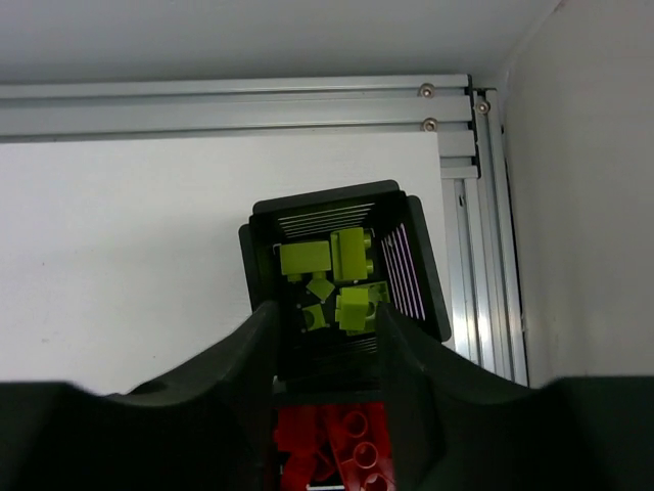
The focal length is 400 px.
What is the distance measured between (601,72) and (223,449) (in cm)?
27.8

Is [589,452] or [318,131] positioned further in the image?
[318,131]

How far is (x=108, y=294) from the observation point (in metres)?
0.28

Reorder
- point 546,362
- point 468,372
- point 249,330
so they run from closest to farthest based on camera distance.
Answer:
1. point 468,372
2. point 249,330
3. point 546,362

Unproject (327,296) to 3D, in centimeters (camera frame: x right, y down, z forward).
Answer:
(-0.5, 3.0, 26.5)

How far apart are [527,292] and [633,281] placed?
101mm

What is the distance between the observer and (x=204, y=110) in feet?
0.99

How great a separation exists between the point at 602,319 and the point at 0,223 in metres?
0.40

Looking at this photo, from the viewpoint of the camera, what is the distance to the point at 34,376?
10.52 inches

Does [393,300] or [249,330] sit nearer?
[249,330]

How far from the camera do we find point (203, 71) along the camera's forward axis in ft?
1.01

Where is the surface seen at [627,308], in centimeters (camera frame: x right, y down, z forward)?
(16.6, 3.3, 22.4)

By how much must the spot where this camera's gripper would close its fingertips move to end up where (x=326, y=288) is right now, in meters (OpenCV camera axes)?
(-0.002, 0.004, 0.116)

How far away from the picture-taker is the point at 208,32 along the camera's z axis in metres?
0.27

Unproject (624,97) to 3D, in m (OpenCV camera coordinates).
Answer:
(0.159, -0.083, 0.217)

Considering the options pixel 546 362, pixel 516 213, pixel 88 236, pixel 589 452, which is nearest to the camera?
pixel 589 452

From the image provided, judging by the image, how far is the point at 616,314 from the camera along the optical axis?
0.766 feet

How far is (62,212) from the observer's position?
0.28 m

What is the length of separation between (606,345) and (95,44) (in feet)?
1.26

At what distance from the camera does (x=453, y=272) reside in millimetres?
309

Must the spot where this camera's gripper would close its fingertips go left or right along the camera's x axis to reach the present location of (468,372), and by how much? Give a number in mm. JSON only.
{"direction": "right", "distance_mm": 30}

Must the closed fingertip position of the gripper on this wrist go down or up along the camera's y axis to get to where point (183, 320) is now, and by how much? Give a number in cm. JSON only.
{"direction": "down", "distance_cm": 2.7}

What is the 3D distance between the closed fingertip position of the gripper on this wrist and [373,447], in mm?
99

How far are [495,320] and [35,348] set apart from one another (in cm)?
33.1

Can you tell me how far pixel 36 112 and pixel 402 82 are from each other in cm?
27.7

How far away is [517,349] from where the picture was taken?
12.28 inches

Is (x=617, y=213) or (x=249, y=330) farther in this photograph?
(x=617, y=213)
